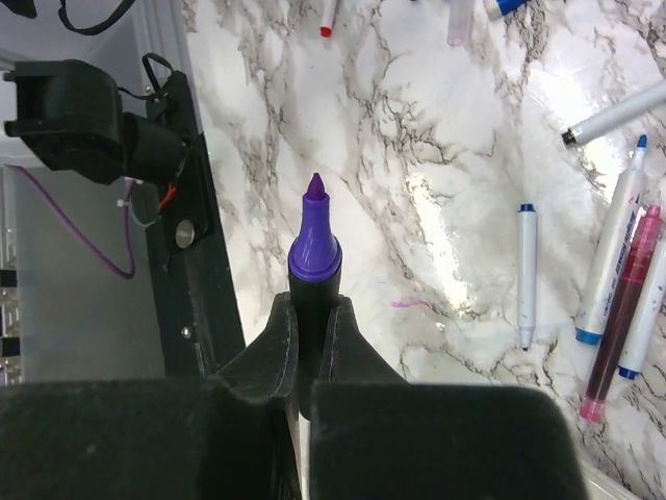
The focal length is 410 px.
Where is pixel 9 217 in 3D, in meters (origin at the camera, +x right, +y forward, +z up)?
(-0.590, 0.731, 0.063)

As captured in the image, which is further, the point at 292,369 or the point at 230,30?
the point at 230,30

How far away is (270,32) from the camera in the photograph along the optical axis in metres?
0.383

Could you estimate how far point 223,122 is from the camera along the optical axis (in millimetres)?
413

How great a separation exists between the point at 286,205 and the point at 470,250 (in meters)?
0.164

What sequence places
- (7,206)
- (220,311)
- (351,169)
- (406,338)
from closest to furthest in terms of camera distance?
(406,338) < (351,169) < (220,311) < (7,206)

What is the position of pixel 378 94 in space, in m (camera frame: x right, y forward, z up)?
(0.032, 0.310, 0.120)

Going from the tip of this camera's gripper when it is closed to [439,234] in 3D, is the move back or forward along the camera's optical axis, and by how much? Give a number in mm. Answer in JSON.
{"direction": "forward", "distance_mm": 125}

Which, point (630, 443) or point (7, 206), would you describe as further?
point (7, 206)

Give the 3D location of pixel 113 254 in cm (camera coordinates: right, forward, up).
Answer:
(-28.0, 51.1, -0.3)

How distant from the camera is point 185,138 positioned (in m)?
0.427

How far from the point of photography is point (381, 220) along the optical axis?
0.986 feet

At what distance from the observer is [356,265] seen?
0.310 meters

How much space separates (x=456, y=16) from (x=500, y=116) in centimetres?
7.8

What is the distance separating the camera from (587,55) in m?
0.232

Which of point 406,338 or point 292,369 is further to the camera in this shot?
point 406,338

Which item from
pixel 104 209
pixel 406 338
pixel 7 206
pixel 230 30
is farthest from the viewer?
pixel 7 206

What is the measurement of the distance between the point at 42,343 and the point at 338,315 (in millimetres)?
673

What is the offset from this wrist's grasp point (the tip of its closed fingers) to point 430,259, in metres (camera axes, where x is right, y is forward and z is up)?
(0.070, 0.128, 0.014)

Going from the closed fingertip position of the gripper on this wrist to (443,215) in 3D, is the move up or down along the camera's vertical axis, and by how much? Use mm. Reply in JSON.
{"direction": "up", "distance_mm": 44}

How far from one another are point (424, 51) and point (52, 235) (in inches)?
23.97

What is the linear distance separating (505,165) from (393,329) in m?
0.131

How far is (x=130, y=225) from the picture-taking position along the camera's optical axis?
49.4 centimetres

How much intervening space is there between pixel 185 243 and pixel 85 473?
0.414 m

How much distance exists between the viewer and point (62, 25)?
0.575 metres

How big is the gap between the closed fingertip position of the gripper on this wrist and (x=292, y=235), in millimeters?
204

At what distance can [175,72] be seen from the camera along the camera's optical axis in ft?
1.494
